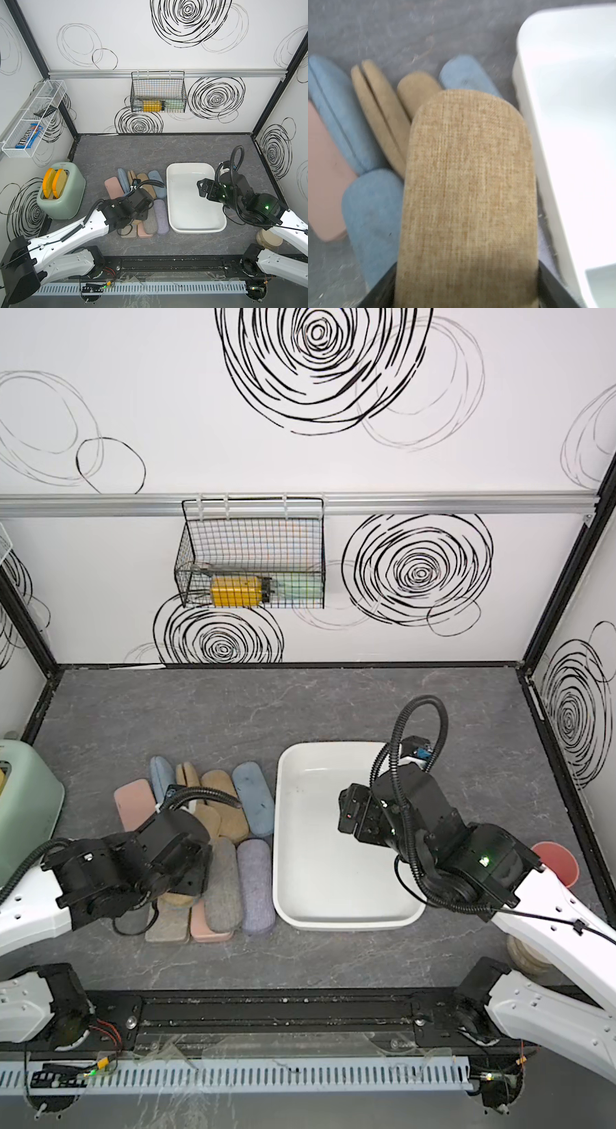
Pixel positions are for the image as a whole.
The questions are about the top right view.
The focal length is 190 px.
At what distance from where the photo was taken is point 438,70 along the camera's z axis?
0.30 metres

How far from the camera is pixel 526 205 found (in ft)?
0.27

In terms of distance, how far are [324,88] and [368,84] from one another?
4.5 cm

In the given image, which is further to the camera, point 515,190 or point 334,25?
point 334,25

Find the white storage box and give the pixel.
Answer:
(530, 105)

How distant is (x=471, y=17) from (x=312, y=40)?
0.827 ft

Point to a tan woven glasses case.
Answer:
[468,208]

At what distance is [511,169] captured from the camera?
83mm

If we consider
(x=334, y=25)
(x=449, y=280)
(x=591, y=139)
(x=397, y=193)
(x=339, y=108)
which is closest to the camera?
(x=449, y=280)

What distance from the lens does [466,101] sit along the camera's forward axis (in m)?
0.09

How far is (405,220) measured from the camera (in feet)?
0.24

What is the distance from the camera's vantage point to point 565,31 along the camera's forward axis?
0.895ft

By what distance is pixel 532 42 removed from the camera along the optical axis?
27.3 centimetres

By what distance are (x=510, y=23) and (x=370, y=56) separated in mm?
240

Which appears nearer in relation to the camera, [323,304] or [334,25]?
[323,304]

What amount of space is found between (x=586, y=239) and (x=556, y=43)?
26.8 cm

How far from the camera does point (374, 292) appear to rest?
2.77 inches

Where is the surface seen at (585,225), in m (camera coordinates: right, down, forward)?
(0.171, 0.093, 0.255)

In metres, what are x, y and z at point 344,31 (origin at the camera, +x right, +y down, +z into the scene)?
(-0.182, -0.179, 0.308)
